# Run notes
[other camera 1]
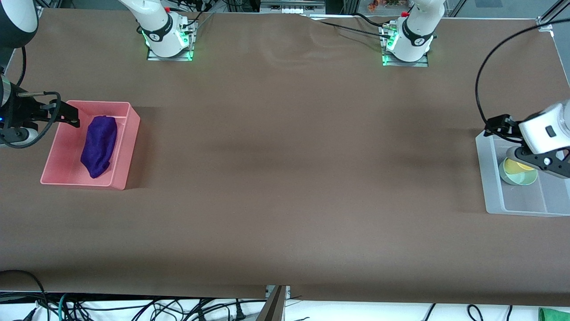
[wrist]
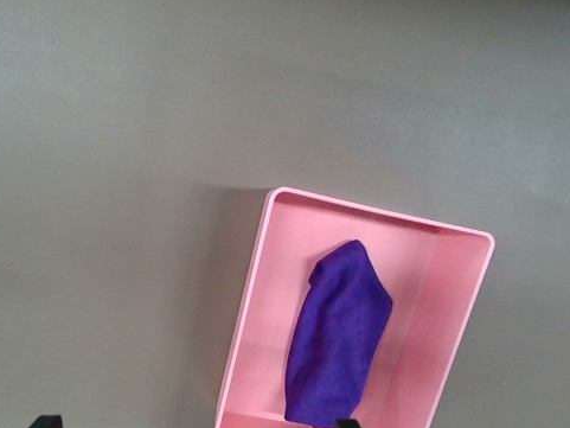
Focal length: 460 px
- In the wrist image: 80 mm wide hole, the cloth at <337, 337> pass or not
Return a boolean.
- False
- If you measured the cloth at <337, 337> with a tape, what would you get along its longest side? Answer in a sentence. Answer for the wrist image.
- The physical length of the cloth at <337, 337> comes to roughly 235 mm.
